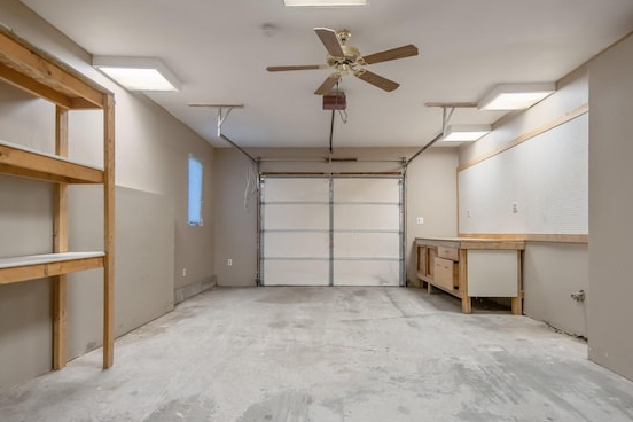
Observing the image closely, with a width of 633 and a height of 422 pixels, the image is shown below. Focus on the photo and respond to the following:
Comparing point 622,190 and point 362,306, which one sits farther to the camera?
point 362,306

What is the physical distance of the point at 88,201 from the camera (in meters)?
3.01

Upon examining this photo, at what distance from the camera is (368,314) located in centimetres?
431

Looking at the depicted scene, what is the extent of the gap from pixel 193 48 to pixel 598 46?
3442mm

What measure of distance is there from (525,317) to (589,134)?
239 centimetres

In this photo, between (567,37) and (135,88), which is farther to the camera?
(135,88)

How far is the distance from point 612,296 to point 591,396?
33.9 inches

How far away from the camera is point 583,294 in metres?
3.30

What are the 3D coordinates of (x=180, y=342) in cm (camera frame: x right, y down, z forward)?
(-127, 123, 321)

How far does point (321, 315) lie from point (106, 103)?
312 centimetres

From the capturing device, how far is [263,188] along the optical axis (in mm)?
6848

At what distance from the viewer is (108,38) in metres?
2.90

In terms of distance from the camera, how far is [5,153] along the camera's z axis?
1.77 m

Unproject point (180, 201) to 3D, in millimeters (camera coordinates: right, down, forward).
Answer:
(-2054, -141, 5259)

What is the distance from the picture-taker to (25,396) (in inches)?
84.2

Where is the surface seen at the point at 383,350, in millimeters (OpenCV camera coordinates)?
(591, 1228, 2972)

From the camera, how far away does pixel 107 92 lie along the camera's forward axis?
103 inches

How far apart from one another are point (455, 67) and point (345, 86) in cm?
114

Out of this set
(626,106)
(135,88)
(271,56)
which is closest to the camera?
(626,106)

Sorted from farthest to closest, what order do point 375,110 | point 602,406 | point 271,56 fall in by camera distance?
point 375,110, point 271,56, point 602,406

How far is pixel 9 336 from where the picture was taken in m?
2.25

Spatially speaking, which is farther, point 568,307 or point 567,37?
point 568,307

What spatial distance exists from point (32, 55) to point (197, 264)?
170 inches
